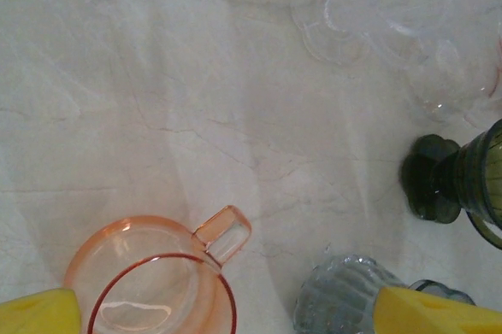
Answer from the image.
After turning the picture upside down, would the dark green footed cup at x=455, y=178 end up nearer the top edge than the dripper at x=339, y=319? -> no
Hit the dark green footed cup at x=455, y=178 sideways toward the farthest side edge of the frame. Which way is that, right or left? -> left
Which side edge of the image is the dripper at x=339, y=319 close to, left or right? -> right
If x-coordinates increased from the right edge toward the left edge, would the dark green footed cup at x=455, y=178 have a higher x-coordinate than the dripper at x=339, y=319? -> no
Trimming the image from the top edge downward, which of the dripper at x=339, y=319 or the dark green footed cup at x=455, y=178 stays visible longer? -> the dripper
